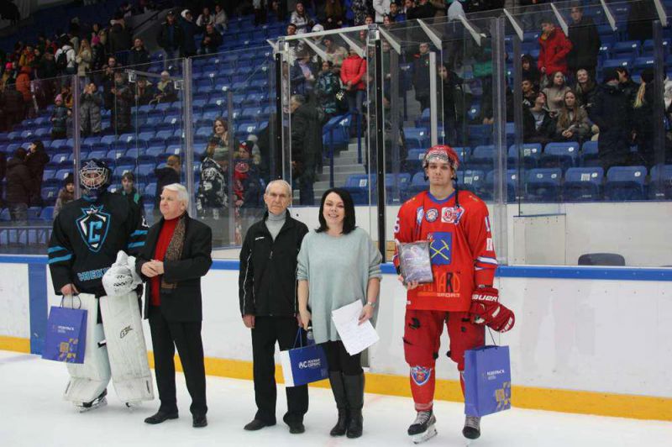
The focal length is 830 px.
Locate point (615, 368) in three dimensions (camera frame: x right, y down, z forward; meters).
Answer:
(1.52, 0.79, 4.50)

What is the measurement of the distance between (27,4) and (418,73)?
56.0 ft

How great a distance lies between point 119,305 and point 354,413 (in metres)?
1.55

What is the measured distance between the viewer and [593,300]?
457 cm

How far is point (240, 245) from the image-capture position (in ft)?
20.3

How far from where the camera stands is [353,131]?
17.8 ft

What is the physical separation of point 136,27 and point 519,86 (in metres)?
13.0

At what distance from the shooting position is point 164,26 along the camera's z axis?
44.6 feet

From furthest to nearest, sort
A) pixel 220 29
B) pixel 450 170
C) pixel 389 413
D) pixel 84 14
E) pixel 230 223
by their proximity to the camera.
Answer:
pixel 84 14 > pixel 220 29 > pixel 230 223 > pixel 389 413 > pixel 450 170

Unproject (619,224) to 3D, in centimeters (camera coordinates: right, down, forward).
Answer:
(171, 1, 498)

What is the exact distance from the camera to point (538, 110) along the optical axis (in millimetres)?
5195

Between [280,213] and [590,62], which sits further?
[590,62]

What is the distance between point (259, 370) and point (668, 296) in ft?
7.21

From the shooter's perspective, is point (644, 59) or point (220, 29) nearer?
point (644, 59)

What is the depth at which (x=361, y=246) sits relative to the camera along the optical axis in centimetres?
409

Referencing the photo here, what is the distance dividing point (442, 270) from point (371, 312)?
1.33 ft

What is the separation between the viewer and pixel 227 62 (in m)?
6.07

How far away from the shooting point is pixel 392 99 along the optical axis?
5.30 m

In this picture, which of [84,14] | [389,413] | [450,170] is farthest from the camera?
[84,14]

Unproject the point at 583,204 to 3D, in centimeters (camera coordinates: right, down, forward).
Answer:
(153, -12, 511)

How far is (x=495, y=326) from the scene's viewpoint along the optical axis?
12.8 feet

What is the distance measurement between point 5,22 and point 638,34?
18.3 m

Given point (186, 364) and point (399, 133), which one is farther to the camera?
point (399, 133)
